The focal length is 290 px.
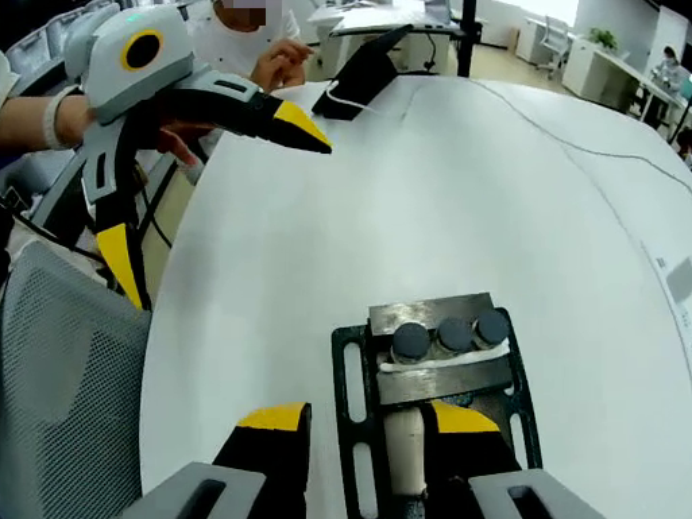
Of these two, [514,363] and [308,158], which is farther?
[308,158]

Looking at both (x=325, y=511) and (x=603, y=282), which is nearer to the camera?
(x=325, y=511)

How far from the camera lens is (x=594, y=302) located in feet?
0.624

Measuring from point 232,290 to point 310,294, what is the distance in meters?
0.073

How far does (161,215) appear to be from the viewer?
145.5 cm

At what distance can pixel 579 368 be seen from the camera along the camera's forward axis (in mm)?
162

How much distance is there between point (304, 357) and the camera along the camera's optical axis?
7.88 inches

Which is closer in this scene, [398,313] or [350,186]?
[398,313]

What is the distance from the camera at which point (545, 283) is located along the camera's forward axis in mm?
209

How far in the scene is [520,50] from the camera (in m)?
2.866

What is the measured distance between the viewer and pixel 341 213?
0.910 ft

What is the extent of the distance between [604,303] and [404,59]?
333.4 centimetres

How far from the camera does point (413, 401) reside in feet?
0.447

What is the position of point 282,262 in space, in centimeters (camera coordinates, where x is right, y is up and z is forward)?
(-5.7, -0.2, 25.1)

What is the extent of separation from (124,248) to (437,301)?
0.604 feet

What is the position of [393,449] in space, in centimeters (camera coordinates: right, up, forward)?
(2.6, -11.0, 13.7)

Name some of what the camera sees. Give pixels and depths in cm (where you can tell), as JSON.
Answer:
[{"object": "dark rubber stopper", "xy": [449, 333], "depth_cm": 13.7}, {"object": "vise", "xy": [358, 445], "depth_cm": 15.8}, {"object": "mesh chair", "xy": [51, 374]}]

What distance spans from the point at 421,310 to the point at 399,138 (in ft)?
0.862
